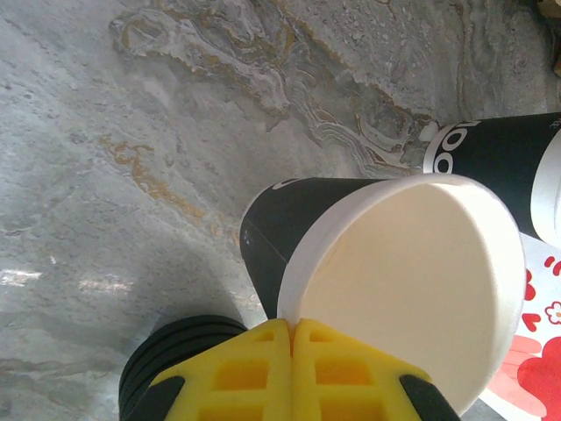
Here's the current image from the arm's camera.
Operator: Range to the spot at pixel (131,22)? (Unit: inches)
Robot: Around 6.9 inches
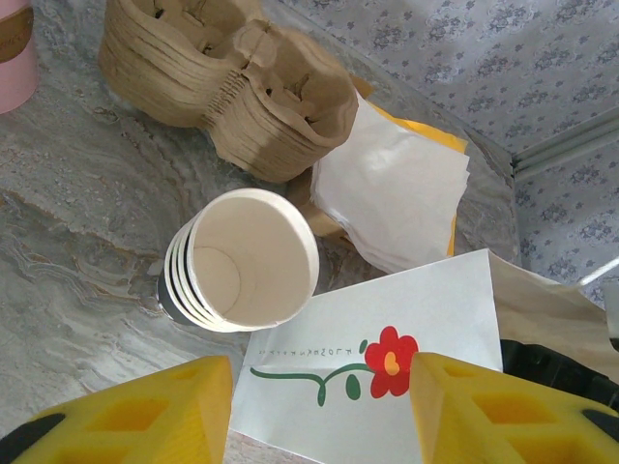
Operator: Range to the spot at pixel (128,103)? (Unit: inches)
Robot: Around 15.0 inches
